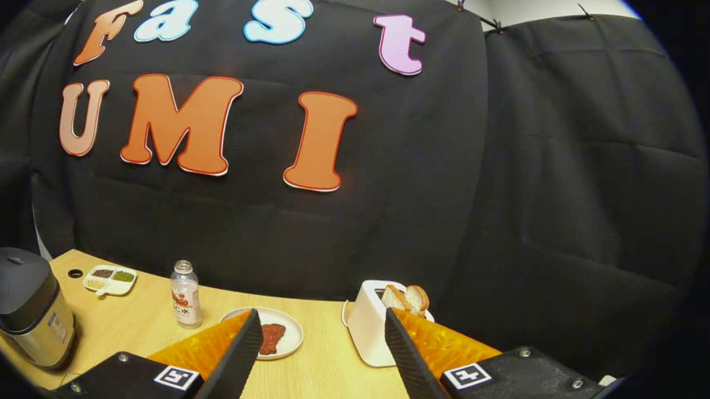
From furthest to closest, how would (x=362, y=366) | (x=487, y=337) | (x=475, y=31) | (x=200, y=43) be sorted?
(x=475, y=31)
(x=487, y=337)
(x=200, y=43)
(x=362, y=366)

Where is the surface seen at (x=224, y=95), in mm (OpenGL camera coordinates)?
(-336, 314, -576)

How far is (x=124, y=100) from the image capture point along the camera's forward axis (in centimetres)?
48.2

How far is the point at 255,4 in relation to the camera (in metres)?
0.53

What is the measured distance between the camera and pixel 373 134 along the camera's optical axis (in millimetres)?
704

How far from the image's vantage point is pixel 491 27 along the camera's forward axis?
2.738 feet

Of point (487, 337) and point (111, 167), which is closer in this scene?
point (111, 167)

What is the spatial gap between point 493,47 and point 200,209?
129.7cm

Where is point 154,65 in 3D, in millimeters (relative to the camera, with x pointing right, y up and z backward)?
(-561, 446, -486)

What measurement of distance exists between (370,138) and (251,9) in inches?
23.12

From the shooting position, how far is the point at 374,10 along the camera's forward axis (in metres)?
0.63

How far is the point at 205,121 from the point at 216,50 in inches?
9.60

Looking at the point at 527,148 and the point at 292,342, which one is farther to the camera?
the point at 527,148

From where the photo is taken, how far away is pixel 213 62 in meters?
0.54

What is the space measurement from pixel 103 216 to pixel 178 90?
51.8 centimetres

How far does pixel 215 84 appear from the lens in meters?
0.56

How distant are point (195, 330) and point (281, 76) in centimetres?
75.2

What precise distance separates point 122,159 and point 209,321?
0.57m

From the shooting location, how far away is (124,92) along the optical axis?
47.4 centimetres

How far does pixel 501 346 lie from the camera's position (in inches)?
22.69

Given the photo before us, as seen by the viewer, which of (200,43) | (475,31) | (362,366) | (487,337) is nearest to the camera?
(362,366)

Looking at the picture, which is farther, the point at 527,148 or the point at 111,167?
the point at 527,148

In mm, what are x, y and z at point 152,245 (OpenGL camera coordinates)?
(-606, -165, -605)
